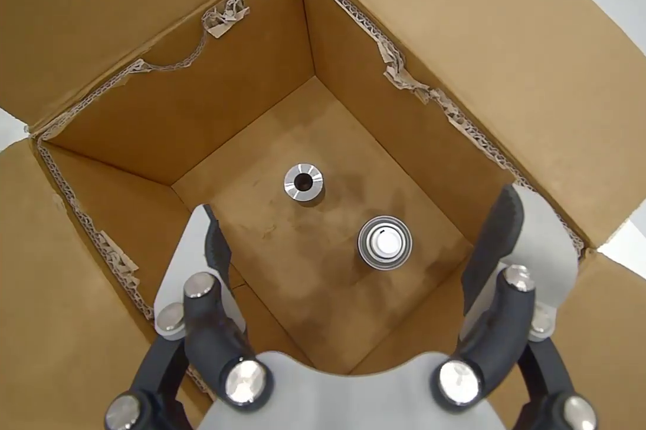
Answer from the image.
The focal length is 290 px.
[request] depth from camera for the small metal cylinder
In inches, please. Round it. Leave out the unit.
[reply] 12
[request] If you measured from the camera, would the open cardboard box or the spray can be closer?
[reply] open cardboard box
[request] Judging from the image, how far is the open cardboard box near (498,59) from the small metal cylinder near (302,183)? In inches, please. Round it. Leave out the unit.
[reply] 8
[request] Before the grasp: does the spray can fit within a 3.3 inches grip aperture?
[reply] Yes.
